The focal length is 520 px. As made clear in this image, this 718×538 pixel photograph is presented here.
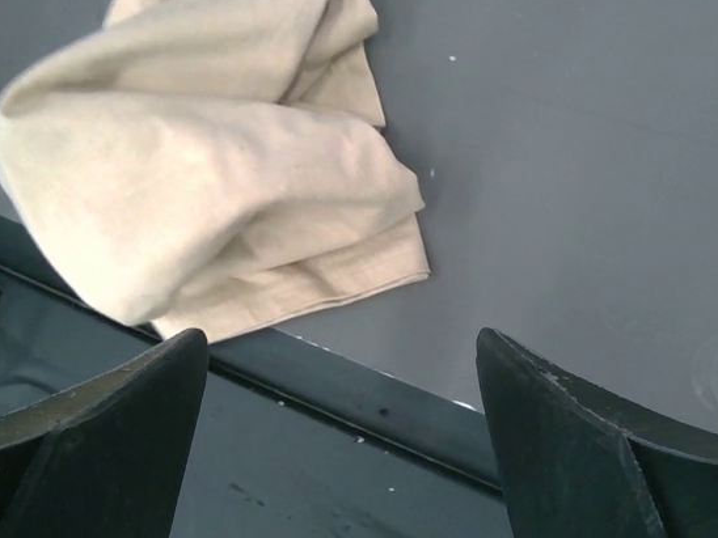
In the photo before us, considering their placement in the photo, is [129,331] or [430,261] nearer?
[430,261]

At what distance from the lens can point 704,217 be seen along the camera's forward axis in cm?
27.4

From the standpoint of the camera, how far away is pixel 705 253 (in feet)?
0.89

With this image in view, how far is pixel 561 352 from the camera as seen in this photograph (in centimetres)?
28.4

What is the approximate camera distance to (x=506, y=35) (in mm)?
306

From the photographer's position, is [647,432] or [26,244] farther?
[26,244]

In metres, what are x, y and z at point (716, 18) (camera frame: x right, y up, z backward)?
(0.196, 0.137, -0.281)

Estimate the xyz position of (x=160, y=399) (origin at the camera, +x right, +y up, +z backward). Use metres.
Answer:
(-0.043, -0.028, -0.110)

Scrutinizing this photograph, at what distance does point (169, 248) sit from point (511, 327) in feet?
0.62

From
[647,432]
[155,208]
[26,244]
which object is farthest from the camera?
[26,244]

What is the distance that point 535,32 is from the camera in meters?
0.30

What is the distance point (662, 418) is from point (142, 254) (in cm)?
23.7

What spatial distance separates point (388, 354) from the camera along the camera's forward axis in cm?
30.6

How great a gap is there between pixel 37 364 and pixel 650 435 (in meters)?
0.39

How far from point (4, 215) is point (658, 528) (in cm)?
44.6

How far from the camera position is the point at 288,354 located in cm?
32.5

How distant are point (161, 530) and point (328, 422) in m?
0.20

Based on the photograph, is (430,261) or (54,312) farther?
(54,312)

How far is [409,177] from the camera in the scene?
27.5 cm

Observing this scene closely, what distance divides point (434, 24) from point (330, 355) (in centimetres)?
21.5

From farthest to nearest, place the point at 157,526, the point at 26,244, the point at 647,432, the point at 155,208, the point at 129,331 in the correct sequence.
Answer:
the point at 26,244 > the point at 129,331 > the point at 155,208 > the point at 157,526 > the point at 647,432

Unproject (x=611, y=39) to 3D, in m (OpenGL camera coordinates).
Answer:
(0.144, 0.131, -0.293)

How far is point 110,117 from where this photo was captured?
251mm
